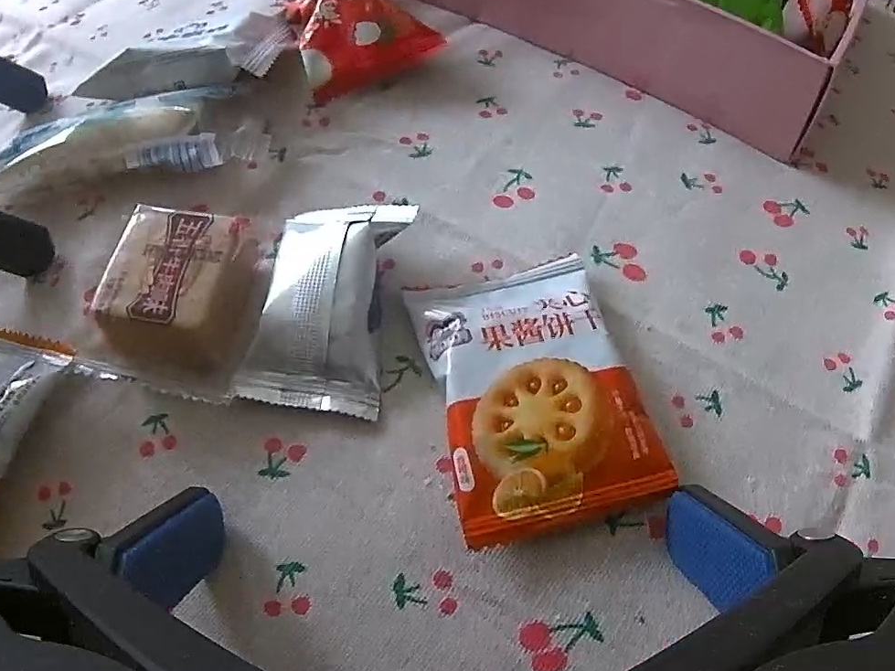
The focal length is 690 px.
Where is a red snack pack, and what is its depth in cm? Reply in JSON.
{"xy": [355, 39], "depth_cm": 23.2}
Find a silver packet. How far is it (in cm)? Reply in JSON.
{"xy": [314, 348], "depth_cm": 16.8}
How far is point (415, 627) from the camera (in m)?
0.136
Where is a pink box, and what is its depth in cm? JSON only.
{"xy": [710, 64], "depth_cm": 21.4}
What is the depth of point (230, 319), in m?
0.167
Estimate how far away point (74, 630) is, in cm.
7.1
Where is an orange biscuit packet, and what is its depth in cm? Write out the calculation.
Position in the image: (553, 440)
Edge pixels: (447, 420), (630, 375)
Apparent span = sqrt((630 - 447)^2 + (420 - 375)^2) = 188 px
Real span: about 4.5 cm
Depth = focal length * real span / apparent span = 690 * 4.5 / 188 = 16.5 cm
